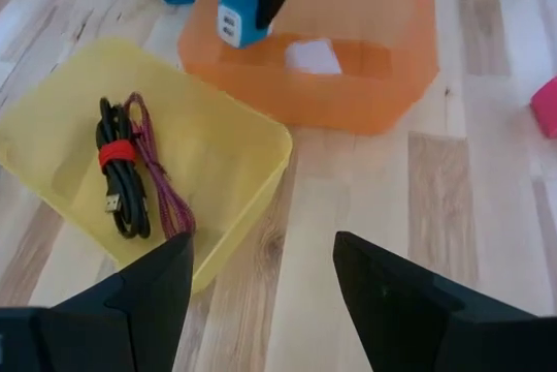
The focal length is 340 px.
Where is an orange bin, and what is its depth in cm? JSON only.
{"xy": [380, 31], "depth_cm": 33.2}
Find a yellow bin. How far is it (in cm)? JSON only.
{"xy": [224, 145], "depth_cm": 27.8}
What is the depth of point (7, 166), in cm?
22.7
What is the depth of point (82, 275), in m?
0.25
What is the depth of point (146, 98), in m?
0.30
